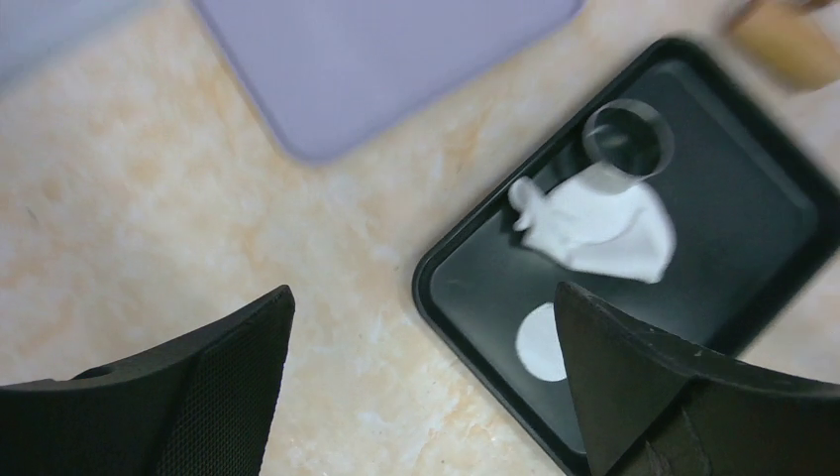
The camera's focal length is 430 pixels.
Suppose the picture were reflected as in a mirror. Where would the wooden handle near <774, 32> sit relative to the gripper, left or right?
left
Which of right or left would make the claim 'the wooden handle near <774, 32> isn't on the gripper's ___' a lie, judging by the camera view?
right
